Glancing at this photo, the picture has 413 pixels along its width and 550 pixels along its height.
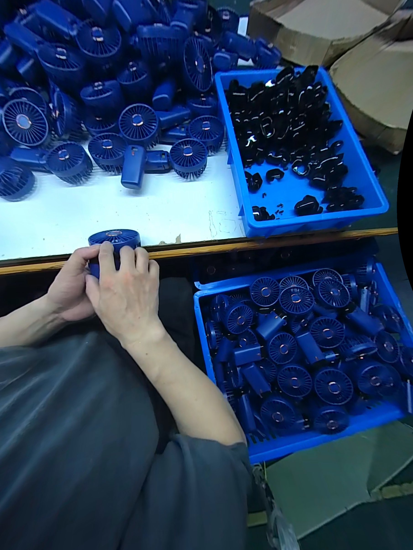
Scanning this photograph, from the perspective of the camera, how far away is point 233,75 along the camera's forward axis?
1.478ft

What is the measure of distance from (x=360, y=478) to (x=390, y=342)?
0.389 metres

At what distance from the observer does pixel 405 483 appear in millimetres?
1017

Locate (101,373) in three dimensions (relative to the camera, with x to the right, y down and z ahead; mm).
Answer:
(-137, 128, 233)

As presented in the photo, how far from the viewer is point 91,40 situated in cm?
37.4

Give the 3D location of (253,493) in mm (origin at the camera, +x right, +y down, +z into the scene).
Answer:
(245, 1150, 939)

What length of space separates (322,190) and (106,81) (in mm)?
567

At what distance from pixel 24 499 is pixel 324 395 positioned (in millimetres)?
577

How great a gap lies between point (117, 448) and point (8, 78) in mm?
798

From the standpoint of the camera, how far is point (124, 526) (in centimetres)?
12.0

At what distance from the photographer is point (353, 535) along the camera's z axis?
1016 millimetres

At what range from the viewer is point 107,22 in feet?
1.189

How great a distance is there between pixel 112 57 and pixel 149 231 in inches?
14.38

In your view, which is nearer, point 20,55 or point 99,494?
point 99,494

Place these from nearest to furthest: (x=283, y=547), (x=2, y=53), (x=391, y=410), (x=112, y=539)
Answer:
(x=112, y=539) → (x=283, y=547) → (x=2, y=53) → (x=391, y=410)

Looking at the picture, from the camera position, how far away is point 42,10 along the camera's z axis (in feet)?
1.241

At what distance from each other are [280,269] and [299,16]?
3.302 feet

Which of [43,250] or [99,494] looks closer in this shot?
[99,494]

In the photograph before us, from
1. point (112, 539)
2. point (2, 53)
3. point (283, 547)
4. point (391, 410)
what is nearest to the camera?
point (112, 539)

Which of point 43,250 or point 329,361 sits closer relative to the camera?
point 43,250

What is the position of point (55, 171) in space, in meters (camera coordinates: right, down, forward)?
(-0.337, -0.231, 0.398)

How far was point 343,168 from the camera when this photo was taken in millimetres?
417

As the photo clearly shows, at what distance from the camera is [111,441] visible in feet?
0.554
